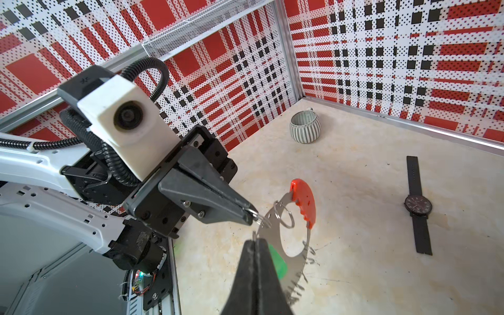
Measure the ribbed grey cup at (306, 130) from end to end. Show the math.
Real span ≈ 10.9 cm
Endpoints: (299, 112), (311, 142)
Span in pixels = sqrt((311 - 299)^2 + (142 - 112)^2) = 32 px
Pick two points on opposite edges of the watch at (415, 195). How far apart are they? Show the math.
Real span ≈ 20.1 cm
Endpoints: (406, 160), (431, 255)
Span in pixels = sqrt((431 - 406)^2 + (255 - 160)^2) = 98 px
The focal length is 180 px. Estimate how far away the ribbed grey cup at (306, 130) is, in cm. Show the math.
Distance from the camera = focal length * real span / span in pixels = 180 * 10.9 / 32 = 61.3 cm
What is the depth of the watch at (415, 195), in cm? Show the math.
Distance from the camera = focal length * real span / span in pixels = 180 * 20.1 / 98 = 36.9 cm
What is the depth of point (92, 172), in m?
0.243
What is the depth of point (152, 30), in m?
0.537
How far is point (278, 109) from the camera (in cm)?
88.2
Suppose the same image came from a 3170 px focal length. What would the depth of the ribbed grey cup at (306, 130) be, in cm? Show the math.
Distance from the camera = focal length * real span / span in pixels = 3170 * 10.9 / 32 = 1079.8 cm
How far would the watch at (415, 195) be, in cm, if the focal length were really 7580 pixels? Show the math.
Distance from the camera = focal length * real span / span in pixels = 7580 * 20.1 / 98 = 1554.7 cm
